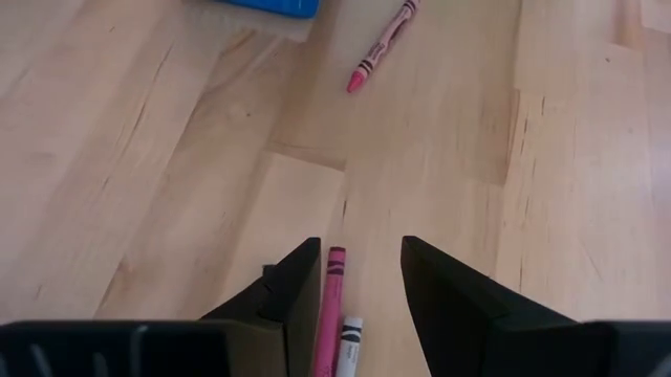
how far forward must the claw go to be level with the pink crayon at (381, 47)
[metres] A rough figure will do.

0.13 m

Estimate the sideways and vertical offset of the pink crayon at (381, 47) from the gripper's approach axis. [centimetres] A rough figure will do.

Right by 2 cm / up by 6 cm

